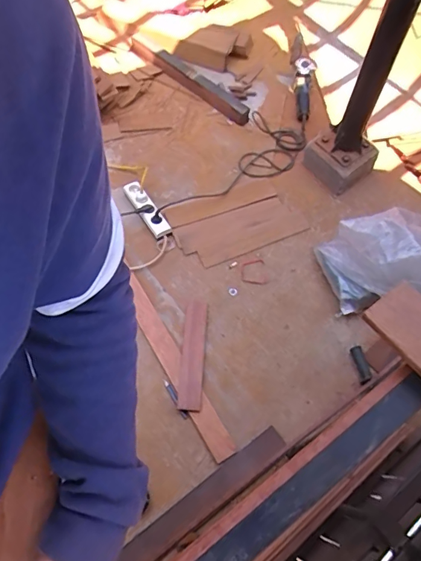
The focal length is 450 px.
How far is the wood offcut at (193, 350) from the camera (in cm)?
131.7
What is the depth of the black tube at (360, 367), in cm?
132.6
